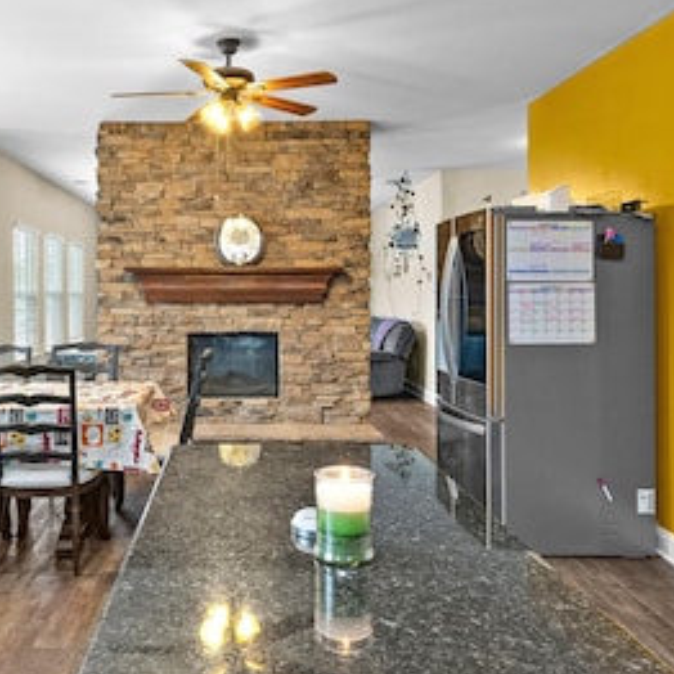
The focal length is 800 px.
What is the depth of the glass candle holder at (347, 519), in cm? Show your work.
Opposite edges: (343, 464), (343, 562)
Physical size: about 13.8 cm
Apparent size = 562 - 464 = 98 px
Depth = focal length * physical size / apparent size = 800 * 13.8 / 98 = 112.7 cm
